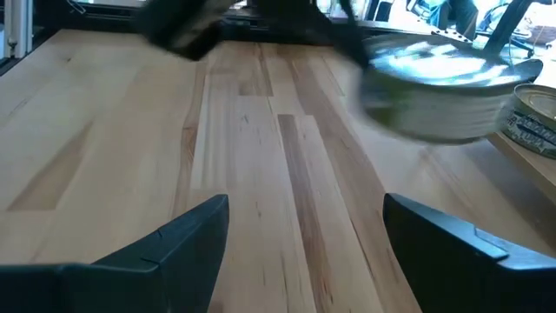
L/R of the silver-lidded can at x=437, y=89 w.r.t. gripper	Right
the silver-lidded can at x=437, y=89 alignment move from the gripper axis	6.2 cm to the right, 3.9 cm up
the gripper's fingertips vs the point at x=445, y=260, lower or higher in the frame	Higher
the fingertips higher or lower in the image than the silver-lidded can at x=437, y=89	Lower
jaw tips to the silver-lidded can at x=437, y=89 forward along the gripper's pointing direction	4.0 cm
